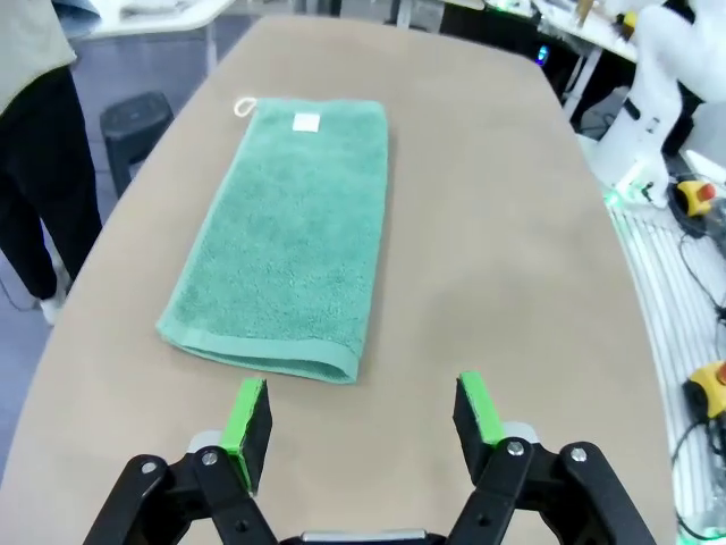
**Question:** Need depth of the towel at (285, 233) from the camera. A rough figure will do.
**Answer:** The depth is 0.39 metres.

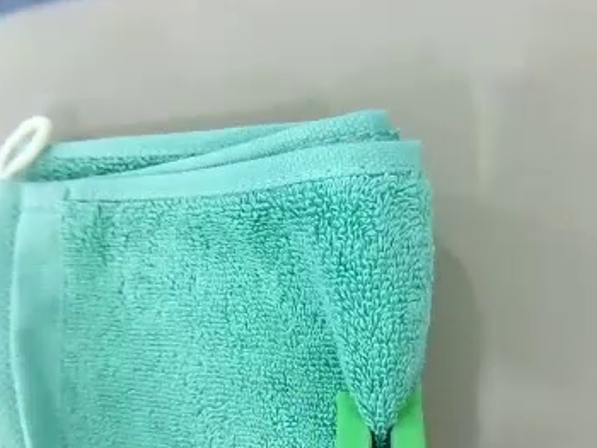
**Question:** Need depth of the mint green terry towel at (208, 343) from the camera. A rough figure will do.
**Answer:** The depth is 0.16 metres.

